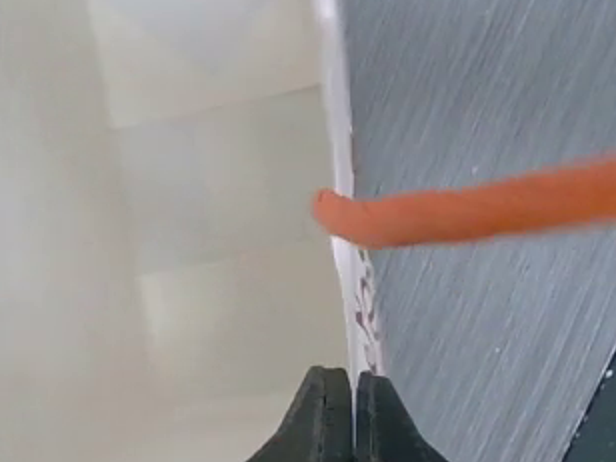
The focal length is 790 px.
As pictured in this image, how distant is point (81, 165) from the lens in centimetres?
38.9

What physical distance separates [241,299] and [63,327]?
0.089m

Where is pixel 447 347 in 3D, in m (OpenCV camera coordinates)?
(0.072, 0.060, 0.399)

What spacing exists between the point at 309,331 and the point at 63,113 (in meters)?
0.157

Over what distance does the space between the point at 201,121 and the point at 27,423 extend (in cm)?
17.4

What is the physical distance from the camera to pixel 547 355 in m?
0.398

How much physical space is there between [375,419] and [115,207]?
0.988 ft

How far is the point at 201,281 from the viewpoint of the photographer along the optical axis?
392mm

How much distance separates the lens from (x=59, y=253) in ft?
1.283

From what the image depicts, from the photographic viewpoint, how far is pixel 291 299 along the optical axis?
390 mm

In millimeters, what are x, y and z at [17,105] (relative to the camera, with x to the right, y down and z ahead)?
(-137, -59, 386)

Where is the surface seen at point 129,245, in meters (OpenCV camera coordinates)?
(-0.087, 0.007, 0.392)

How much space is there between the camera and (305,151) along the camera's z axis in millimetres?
385

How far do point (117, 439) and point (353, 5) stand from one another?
24.5 centimetres

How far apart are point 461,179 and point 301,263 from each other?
0.295 ft

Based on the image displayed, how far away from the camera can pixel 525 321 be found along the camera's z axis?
1.301ft

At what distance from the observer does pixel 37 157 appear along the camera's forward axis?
0.388 meters

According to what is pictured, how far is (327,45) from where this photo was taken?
38.4 centimetres
